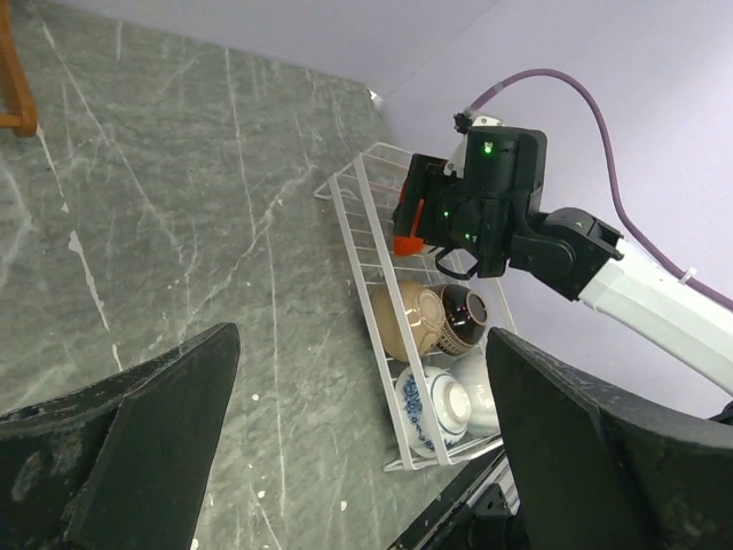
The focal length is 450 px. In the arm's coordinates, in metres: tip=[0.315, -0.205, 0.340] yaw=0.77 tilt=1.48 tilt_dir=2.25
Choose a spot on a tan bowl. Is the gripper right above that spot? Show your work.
Tan bowl: at (424, 308)
Going straight down, the gripper lands at: (94, 466)
Error right in the image ≈ 0.294 m
Error up in the image ≈ 0.211 m
Image right, in the arm's axes = (cos(yaw), sin(yaw)) = (cos(0.77), sin(0.77)) = (0.718, 0.696)
Image up, in the arm's axes = (-sin(yaw), cos(yaw)) = (-0.696, 0.718)
Move = error right × image right + error up × image up = 0.294 × (0.718, 0.696) + 0.211 × (-0.696, 0.718) = (0.064, 0.356) m
Target = tip + move = (0.315, -0.205) + (0.064, 0.356) = (0.379, 0.151) m
Length of the move = √(0.064² + 0.356²) = 0.362 m
Lined up (within 0.02 m)? 0.362 ≥ 0.02, so no
